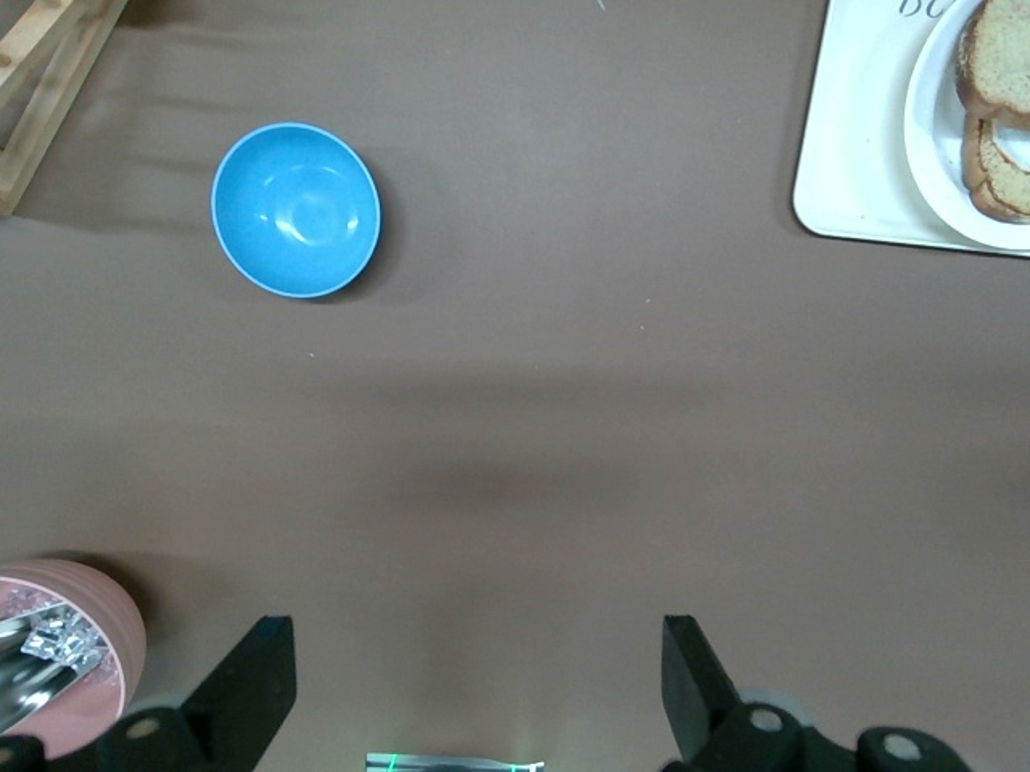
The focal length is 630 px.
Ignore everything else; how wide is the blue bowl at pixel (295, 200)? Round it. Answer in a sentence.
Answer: Edge to edge, the blue bowl at pixel (295, 200) spans 13 cm.
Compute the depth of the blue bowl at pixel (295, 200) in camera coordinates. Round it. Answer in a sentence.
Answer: The depth of the blue bowl at pixel (295, 200) is 53 cm.
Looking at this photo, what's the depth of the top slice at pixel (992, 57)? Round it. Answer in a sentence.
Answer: Measured from the camera, the top slice at pixel (992, 57) is 47 cm away.
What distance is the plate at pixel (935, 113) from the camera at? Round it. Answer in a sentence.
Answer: The distance between the lens and the plate at pixel (935, 113) is 52 cm.
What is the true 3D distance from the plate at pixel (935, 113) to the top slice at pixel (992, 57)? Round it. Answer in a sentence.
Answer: The distance from the plate at pixel (935, 113) to the top slice at pixel (992, 57) is 6 cm.
